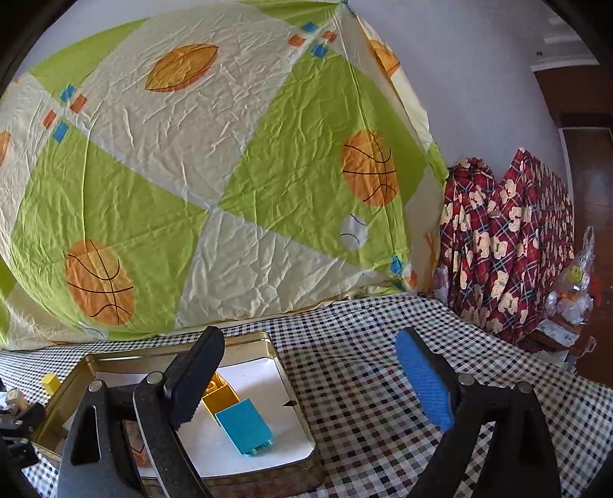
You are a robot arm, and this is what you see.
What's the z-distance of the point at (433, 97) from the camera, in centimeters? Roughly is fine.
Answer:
48 cm or so.
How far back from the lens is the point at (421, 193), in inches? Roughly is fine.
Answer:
The depth is 21 in.
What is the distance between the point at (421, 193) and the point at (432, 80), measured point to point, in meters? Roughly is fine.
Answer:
They're about 0.38 m apart.
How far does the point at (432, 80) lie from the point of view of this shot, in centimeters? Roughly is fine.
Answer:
About 46 cm from the camera.
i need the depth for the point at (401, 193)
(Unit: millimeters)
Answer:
I'd estimate 477 mm.
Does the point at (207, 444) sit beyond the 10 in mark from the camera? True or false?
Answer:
false
